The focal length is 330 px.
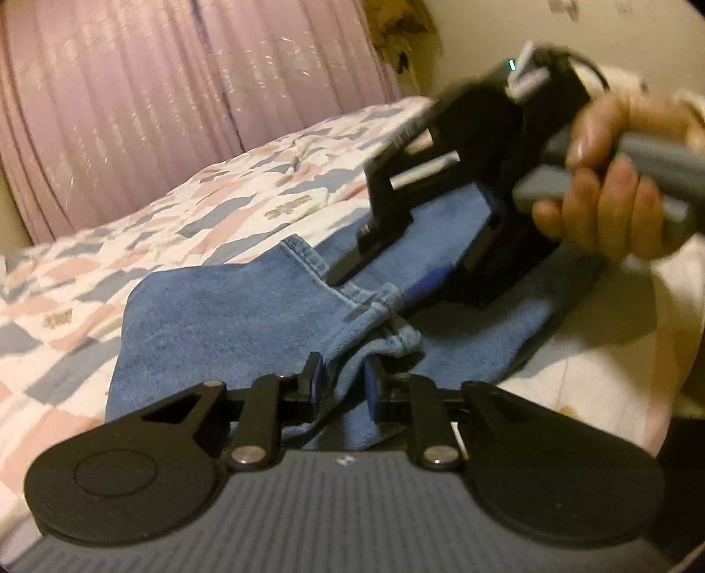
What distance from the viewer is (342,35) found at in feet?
5.496

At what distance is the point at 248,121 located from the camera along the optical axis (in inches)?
66.15

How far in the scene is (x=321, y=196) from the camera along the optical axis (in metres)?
0.515

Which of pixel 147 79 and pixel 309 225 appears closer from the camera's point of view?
pixel 309 225

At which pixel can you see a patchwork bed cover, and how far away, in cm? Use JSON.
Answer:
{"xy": [132, 247], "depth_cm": 65.9}

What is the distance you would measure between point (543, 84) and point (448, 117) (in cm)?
6.8

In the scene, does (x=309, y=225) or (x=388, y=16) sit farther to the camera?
(x=388, y=16)

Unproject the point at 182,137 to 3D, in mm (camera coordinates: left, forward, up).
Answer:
(944, 1555, 806)

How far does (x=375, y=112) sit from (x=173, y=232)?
967 mm

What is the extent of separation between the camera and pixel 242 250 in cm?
42.4

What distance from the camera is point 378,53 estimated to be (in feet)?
5.847

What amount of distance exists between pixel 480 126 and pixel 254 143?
186.6cm

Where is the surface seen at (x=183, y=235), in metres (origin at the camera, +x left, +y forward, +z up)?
(0.329, 0.591, 0.088)

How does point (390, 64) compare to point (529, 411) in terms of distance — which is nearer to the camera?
point (529, 411)

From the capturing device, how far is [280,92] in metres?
1.684

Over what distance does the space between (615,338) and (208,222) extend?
648 mm

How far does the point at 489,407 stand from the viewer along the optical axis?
76 millimetres

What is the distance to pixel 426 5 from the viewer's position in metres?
1.572
